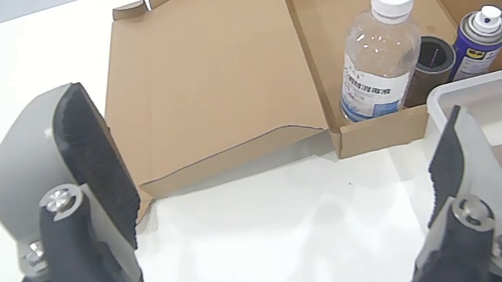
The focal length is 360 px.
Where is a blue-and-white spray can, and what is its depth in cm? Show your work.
Position in the image: (480, 36)
Opposite edges: (456, 34), (495, 56)
Apparent size = √((495 − 456)² + (56 − 34)²) = 45 px
True size ≈ 4.2 cm
Distance from the camera = focal length × true size / apparent size = 360 × 4.2 / 45 = 33.6 cm
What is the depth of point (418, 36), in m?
0.290
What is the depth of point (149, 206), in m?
0.388
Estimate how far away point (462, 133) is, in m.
0.110
